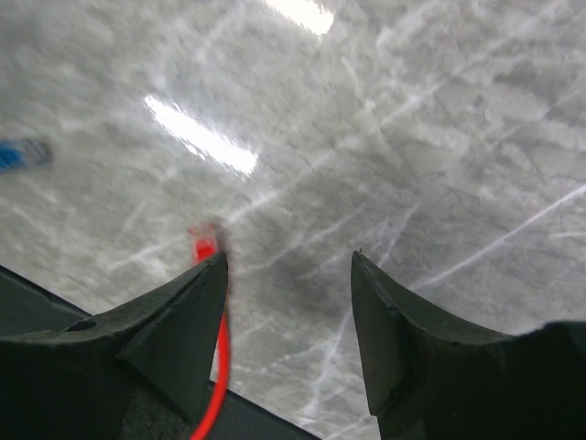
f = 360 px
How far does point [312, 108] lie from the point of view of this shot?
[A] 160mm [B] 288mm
[A] 160mm
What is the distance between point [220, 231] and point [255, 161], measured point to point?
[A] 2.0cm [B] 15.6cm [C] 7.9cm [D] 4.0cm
[D] 4.0cm
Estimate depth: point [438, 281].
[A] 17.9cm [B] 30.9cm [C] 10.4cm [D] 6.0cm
[A] 17.9cm
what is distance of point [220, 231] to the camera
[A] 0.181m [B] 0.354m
[A] 0.181m
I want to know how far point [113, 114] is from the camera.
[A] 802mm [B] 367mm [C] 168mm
[C] 168mm
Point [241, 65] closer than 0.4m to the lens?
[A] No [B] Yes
[B] Yes
